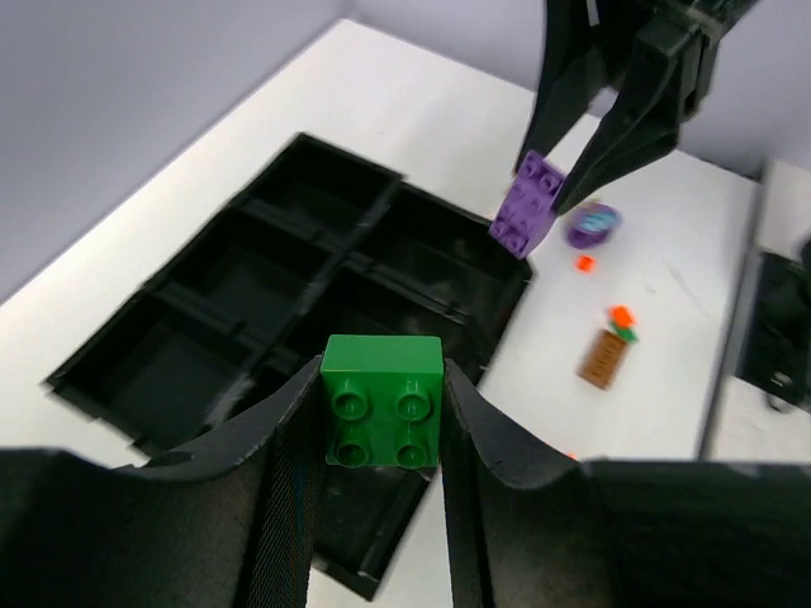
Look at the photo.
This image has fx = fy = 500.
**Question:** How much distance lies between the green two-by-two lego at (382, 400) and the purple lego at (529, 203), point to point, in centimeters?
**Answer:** About 22.0 centimetres.

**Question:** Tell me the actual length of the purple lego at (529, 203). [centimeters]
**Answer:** About 6.1 centimetres.

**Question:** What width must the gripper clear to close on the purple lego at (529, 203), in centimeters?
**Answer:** About 3.4 centimetres.

